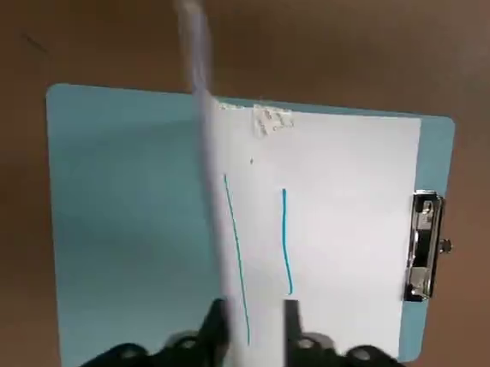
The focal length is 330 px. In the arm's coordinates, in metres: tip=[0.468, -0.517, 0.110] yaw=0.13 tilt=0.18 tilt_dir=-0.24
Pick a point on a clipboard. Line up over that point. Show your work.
Clipboard: pixel (96, 123)
Going straight down, the gripper lands at: (245, 253)
Offset right in the picture: about -0.100 m
Offset up in the picture: about 0.096 m
Picture right, in the arm's axes = (cos(yaw), sin(yaw)) = (cos(0.13), sin(0.13)) = (0.992, 0.130)
Picture up, in the arm's axes = (-sin(yaw), cos(yaw)) = (-0.130, 0.992)
Move = offset right * picture right + offset up * picture up = -0.100 * (0.992, 0.130) + 0.096 * (-0.130, 0.992) = (-0.112, 0.082) m
New position = tip + move = (0.468, -0.517) + (-0.112, 0.082) = (0.356, -0.435) m
Length of the move = sqrt((-0.112)^2 + 0.082^2) = 0.139 m
Lined up before moving (within 0.02 m)? 0.139 >= 0.02, so no
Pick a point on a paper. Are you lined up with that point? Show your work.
Paper: pixel (313, 198)
Going straight down, the gripper lands at: (245, 253)
Offset right in the picture: about 0.055 m
Offset up in the picture: about 0.038 m
Picture right, in the arm's axes = (cos(yaw), sin(yaw)) = (cos(0.13), sin(0.13)) = (0.992, 0.130)
Picture up, in the arm's axes = (-sin(yaw), cos(yaw)) = (-0.130, 0.992)
Move = offset right * picture right + offset up * picture up = 0.055 * (0.992, 0.130) + 0.038 * (-0.130, 0.992) = (0.050, 0.045) m
New position = tip + move = (0.468, -0.517) + (0.050, 0.045) = (0.518, -0.472) m
Length of the move = sqrt(0.050^2 + 0.045^2) = 0.067 m
Lined up (within 0.02 m)? 0.067 >= 0.02, so no
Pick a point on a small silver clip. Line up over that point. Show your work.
Small silver clip: pixel (425, 243)
Going straight down, the gripper lands at: (245, 253)
Offset right in the picture: about 0.156 m
Offset up in the picture: about -0.004 m
Picture right, in the arm's axes = (cos(yaw), sin(yaw)) = (cos(0.13), sin(0.13)) = (0.992, 0.130)
Picture up, in the arm's axes = (-sin(yaw), cos(yaw)) = (-0.130, 0.992)
Move = offset right * picture right + offset up * picture up = 0.156 * (0.992, 0.130) + (-0.004) * (-0.130, 0.992) = (0.155, 0.016) m
New position = tip + move = (0.468, -0.517) + (0.155, 0.016) = (0.623, -0.501) m
Length of the move = sqrt(0.155^2 + 0.016^2) = 0.156 m
Lined up before moving (within 0.02 m)? 0.156 >= 0.02, so no
